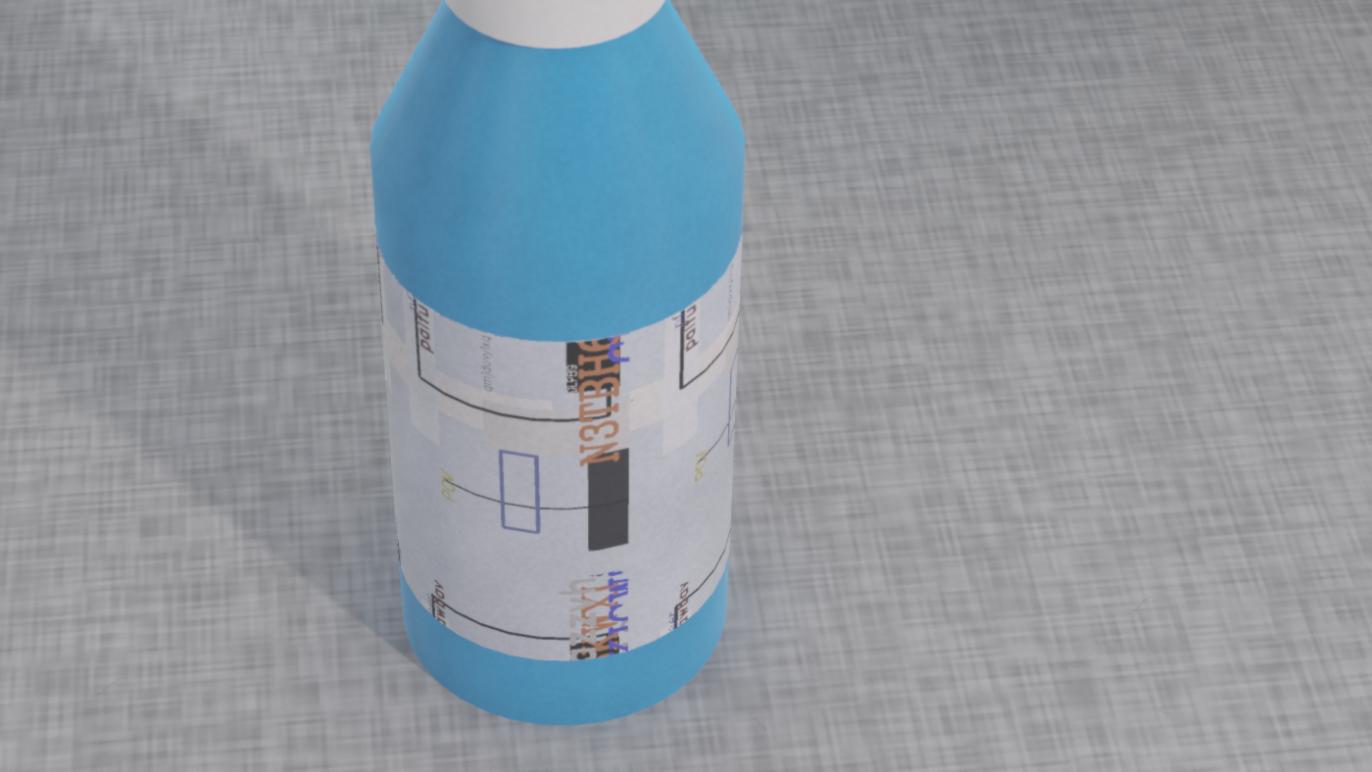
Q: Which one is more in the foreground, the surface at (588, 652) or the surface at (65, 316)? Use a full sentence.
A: Out of the surface at (588, 652) and the surface at (65, 316), closest to the camera is the surface at (588, 652).
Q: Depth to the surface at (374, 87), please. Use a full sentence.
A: The surface at (374, 87) sits 56.7 cm from the camera.
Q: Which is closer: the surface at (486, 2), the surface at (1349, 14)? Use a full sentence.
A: Of the surface at (486, 2) and the surface at (1349, 14), the lower depth value goes to the surface at (486, 2).
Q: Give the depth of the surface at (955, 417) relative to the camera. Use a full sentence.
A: The distance between the camera and the surface at (955, 417) comes out to 50.5 cm.
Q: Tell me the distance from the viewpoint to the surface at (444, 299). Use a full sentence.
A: In this image, the depth of the surface at (444, 299) is roughly 40.1 cm.
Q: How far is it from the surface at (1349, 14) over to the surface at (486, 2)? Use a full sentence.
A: From the surface at (1349, 14) to the surface at (486, 2) it is 26.3 cm.
